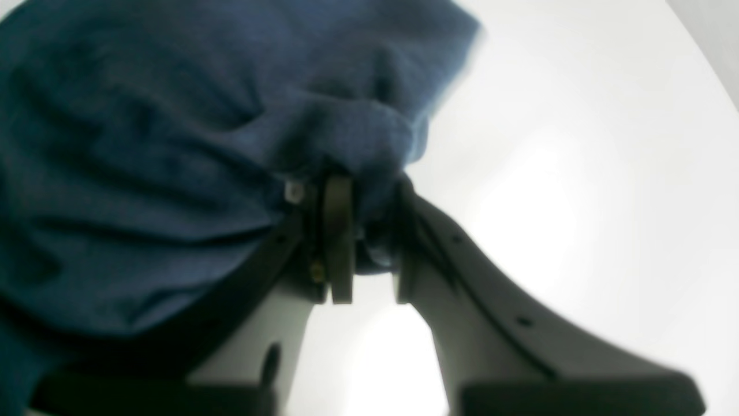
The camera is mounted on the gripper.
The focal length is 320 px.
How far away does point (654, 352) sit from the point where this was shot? 30.0 cm
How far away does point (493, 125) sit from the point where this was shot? 27.8 cm
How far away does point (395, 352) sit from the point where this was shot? 23.8 cm
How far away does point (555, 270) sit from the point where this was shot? 28.1 cm
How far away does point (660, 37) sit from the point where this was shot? 33.9 cm
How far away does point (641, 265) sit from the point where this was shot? 30.4 cm
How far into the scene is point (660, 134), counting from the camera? 32.4 cm
